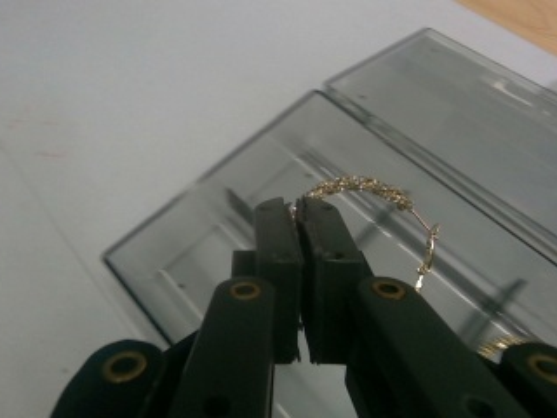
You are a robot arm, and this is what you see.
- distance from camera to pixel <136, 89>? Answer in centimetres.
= 23.9
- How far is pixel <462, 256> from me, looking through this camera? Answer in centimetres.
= 18.8
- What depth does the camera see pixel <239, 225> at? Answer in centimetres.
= 19.6
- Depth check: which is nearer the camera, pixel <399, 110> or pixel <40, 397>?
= pixel <40, 397>
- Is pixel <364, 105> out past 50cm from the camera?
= no
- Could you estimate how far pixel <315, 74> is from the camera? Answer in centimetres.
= 24.6
